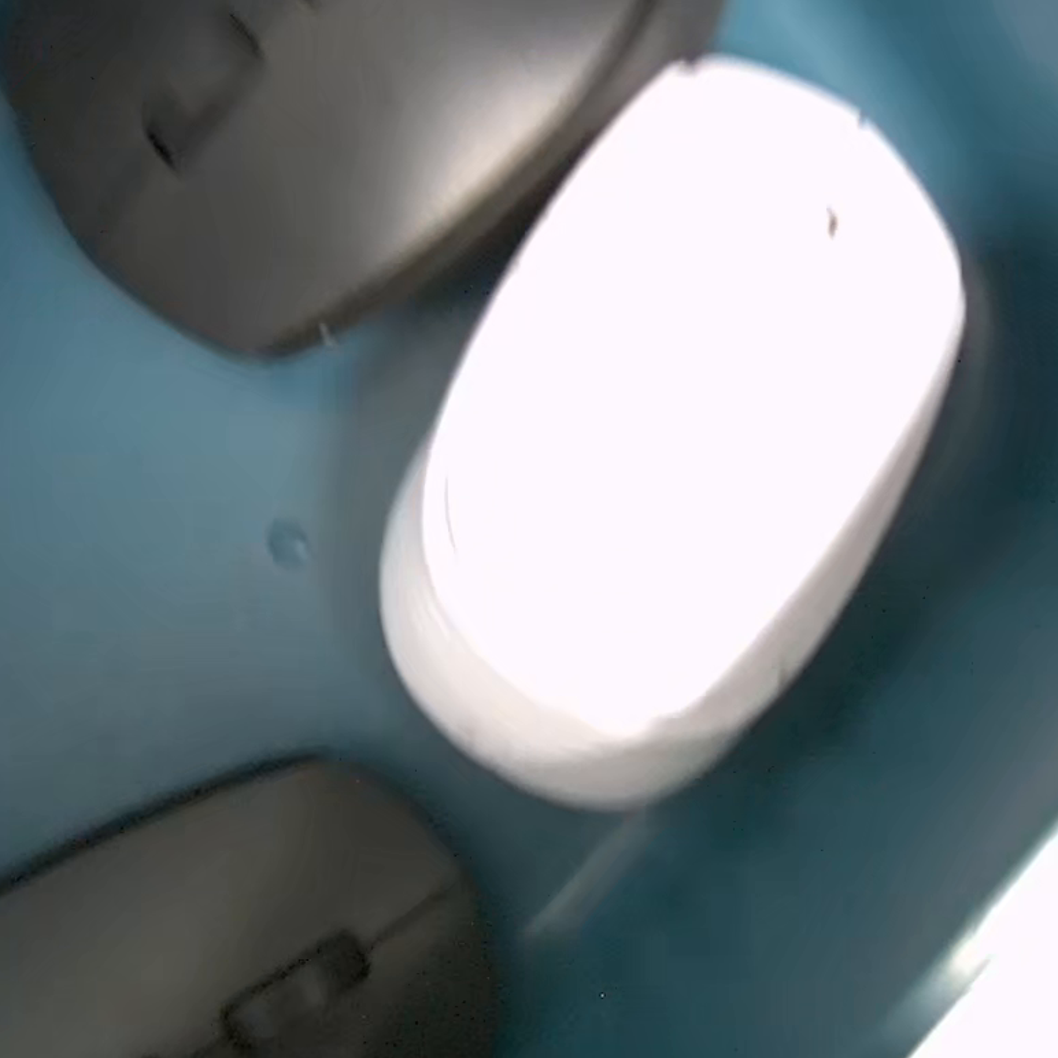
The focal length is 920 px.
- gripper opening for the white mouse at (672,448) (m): 0.055
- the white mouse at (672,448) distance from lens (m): 0.110
